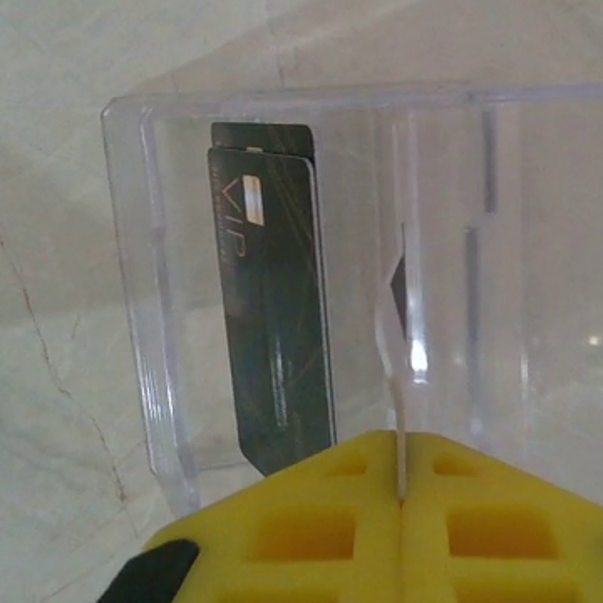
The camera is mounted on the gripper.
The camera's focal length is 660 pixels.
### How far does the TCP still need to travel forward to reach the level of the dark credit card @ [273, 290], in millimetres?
60mm.

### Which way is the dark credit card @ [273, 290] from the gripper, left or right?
I'd say left.

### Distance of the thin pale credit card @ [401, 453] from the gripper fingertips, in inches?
About 0.5in from the thin pale credit card @ [401, 453].

